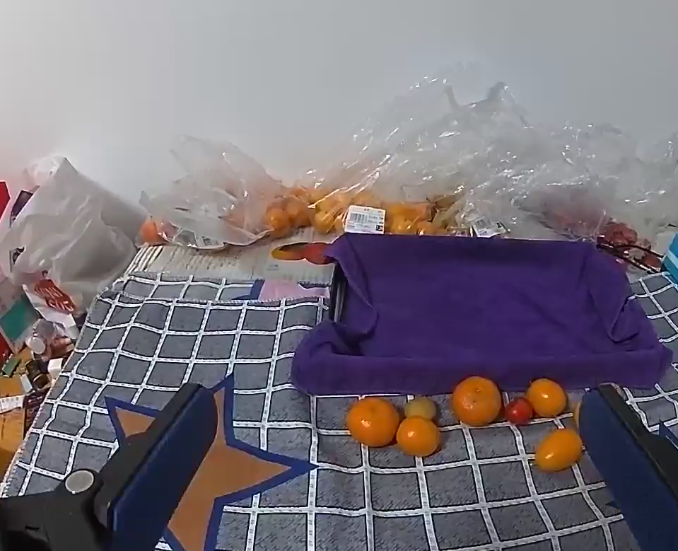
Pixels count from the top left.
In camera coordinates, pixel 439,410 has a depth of 0.35m.
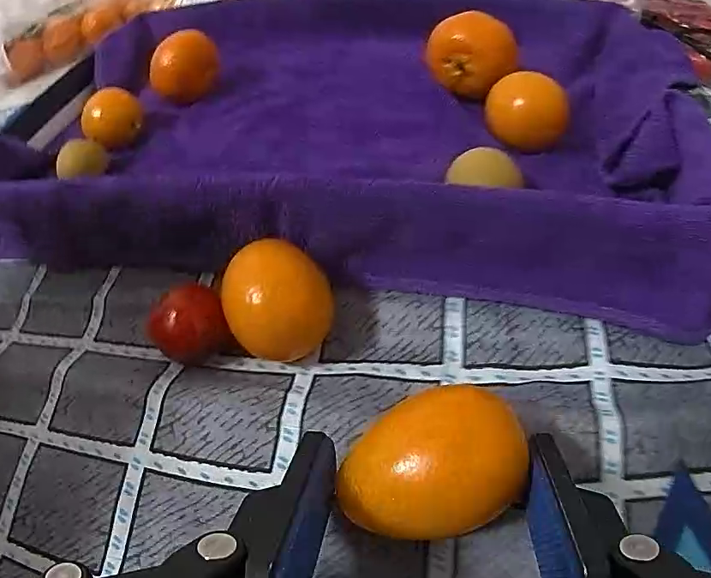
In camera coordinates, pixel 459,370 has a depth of 0.14m.
